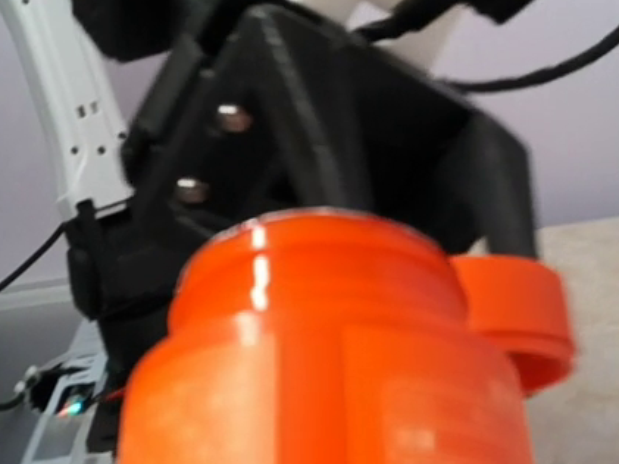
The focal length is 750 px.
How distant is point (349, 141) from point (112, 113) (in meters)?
0.380

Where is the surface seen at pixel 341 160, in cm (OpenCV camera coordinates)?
(0.6, -1.4, 14.5)

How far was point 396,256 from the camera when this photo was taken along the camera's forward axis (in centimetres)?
8.7

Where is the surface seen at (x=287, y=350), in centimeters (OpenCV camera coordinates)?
(-0.2, 1.1, 7.2)

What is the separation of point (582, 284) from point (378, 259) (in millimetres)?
589

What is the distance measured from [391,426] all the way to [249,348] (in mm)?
16

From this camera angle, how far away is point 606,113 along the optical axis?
2.469ft

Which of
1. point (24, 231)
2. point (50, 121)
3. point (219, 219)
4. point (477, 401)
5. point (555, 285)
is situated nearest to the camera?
point (477, 401)

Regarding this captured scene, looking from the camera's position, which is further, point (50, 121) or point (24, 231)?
point (24, 231)

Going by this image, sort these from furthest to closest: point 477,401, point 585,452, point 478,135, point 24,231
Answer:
point 24,231
point 585,452
point 478,135
point 477,401

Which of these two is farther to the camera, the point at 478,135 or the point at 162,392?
the point at 478,135

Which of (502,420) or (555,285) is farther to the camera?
(555,285)

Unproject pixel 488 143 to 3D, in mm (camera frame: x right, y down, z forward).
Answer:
(49, -24, 200)

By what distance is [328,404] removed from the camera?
0.068 m

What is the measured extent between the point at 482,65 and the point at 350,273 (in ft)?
2.252

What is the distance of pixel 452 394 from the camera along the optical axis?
0.239 feet

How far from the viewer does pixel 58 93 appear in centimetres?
48.0

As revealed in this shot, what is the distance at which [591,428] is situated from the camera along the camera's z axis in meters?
0.452

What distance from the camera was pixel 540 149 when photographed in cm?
76.4

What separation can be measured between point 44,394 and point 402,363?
0.568 m

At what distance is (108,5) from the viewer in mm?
289

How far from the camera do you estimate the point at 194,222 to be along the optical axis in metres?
0.174

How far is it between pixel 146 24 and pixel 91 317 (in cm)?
30.3
